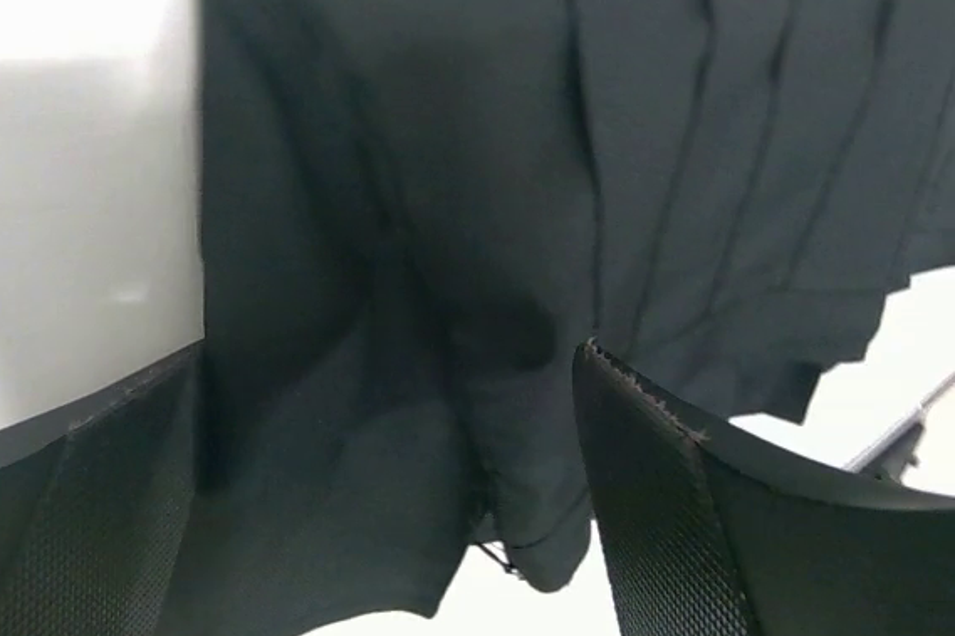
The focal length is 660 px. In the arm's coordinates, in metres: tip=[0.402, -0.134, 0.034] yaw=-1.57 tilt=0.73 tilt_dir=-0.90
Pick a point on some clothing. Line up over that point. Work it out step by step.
Clothing: at (512, 128)
Spot straight below the gripper: (378, 340)
Gap right in the image ≈ 0.025 m
Gap up in the image ≈ 0.049 m
Image right, in the arm's axes = (cos(yaw), sin(yaw)) = (cos(-1.57), sin(-1.57)) = (0.001, -1.000)
Image up, in the arm's axes = (-sin(yaw), cos(yaw)) = (1.000, 0.001)
Move = gap right * image right + gap up * image up = 0.025 * (0.001, -1.000) + 0.049 * (1.000, 0.001) = (0.049, -0.025) m
Goal = tip + move = (0.402, -0.134) + (0.049, -0.025) = (0.451, -0.159) m
Distance to move = sqrt(0.049^2 + (-0.025)^2) = 0.055 m
Already lined up (within 0.02 m)? 0.055 >= 0.02, so no
